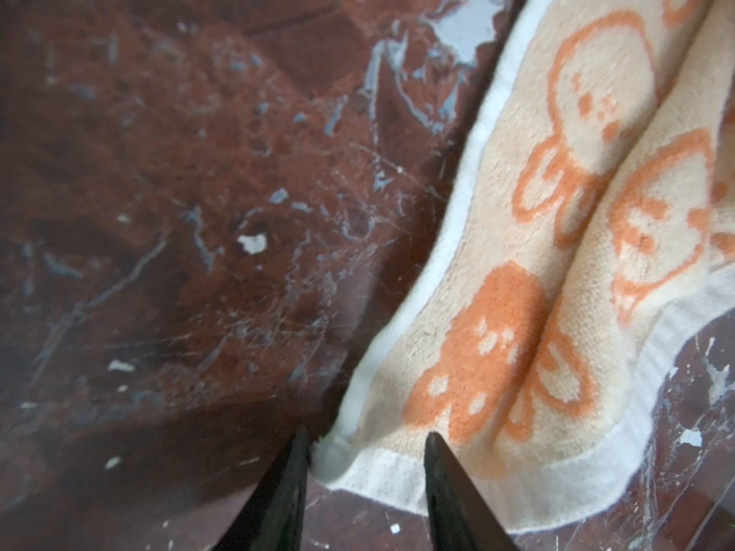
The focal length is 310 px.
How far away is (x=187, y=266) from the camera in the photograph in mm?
74

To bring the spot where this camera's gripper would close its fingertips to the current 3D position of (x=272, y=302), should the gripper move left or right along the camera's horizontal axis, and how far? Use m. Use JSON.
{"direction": "left", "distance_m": 0.024}

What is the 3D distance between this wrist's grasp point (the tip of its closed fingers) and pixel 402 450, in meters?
0.020

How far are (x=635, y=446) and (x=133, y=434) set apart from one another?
5.83 inches

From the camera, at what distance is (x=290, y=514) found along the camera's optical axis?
0.256 feet

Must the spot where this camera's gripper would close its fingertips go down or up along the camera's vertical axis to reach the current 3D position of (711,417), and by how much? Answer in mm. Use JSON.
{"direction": "down", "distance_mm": 27}

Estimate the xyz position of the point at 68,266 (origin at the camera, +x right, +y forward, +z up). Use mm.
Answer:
(-65, 67, 2)

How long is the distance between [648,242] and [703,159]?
2.8 cm

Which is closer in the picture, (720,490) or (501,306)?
(501,306)

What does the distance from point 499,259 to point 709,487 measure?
0.821 ft

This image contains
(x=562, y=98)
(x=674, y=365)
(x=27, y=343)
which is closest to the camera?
(x=27, y=343)

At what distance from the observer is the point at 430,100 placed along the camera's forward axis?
8.4cm

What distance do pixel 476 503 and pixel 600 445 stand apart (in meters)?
0.056

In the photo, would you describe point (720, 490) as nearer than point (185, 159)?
No

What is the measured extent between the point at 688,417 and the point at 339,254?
222 mm

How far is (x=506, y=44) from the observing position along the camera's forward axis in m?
0.087

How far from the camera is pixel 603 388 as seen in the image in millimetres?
94

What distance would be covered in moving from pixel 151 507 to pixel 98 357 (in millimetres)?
44

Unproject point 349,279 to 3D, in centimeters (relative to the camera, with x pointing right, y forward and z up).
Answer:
(-0.5, 8.9, -0.1)

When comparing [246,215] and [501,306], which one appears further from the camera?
[501,306]

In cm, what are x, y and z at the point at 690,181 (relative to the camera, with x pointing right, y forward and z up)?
(9.8, 9.5, 2.7)

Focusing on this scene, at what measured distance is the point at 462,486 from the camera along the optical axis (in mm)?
70

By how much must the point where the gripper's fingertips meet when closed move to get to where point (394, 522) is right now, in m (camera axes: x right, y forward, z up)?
(0.012, 0.025, -0.038)

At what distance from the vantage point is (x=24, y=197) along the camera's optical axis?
0.202 ft

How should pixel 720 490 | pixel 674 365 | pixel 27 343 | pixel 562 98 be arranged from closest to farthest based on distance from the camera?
1. pixel 27 343
2. pixel 562 98
3. pixel 674 365
4. pixel 720 490

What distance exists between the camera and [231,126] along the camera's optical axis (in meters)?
0.070

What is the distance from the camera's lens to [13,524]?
7.6cm
